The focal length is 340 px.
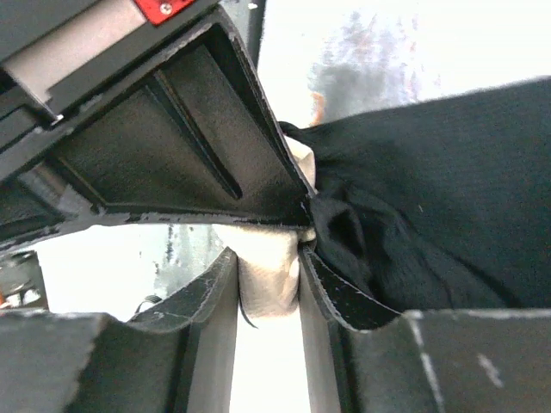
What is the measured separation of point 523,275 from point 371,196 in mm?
53

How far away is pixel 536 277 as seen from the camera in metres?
0.10

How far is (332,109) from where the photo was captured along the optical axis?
134 mm

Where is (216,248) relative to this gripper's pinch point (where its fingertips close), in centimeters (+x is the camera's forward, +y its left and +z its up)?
(6.7, 3.5, -0.5)

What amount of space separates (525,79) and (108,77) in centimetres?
10.5

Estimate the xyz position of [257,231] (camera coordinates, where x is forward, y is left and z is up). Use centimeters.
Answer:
(12.9, 0.6, -0.9)

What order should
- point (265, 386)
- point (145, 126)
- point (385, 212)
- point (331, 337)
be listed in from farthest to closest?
point (265, 386) > point (385, 212) > point (145, 126) > point (331, 337)

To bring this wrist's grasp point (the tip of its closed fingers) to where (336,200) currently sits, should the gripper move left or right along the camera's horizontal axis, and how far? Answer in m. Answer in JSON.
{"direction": "right", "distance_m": 0.026}

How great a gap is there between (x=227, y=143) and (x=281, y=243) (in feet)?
0.15

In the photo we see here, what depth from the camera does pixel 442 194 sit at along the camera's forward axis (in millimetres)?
109

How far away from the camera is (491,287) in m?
0.10

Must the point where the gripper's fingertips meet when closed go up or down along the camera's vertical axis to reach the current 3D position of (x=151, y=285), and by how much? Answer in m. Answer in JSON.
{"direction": "down", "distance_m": 0.048}

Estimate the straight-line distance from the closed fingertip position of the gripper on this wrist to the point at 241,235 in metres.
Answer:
0.02

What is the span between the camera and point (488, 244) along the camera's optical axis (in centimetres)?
10.4

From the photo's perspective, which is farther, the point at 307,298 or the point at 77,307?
the point at 77,307

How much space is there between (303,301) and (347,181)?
1.93 inches

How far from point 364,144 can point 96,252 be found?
37.6 centimetres

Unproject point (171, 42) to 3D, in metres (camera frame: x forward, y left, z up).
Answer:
(0.079, 0.024, 0.039)

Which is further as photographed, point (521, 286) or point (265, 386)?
point (265, 386)

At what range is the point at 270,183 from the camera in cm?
12.1

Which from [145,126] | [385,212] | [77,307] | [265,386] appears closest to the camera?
[145,126]

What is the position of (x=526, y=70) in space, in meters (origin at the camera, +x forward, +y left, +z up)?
(0.089, -0.068, 0.037)

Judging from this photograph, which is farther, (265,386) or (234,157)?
(265,386)

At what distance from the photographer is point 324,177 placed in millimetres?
138

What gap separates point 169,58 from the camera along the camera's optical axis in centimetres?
8.1

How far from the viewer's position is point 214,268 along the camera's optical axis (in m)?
0.11

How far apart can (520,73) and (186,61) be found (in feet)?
0.30
